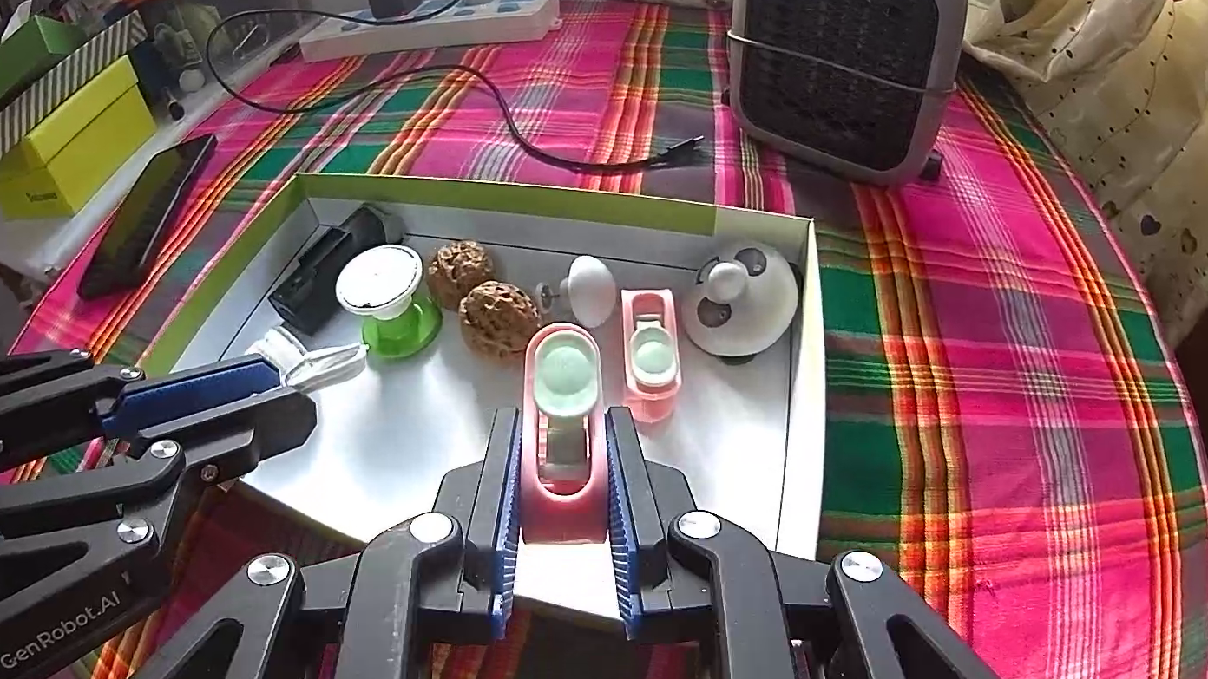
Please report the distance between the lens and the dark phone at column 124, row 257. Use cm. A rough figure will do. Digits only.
27

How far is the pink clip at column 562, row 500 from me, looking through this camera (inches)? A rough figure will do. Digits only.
4

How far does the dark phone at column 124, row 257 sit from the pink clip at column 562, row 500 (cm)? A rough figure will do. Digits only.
34

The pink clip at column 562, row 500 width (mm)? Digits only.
17

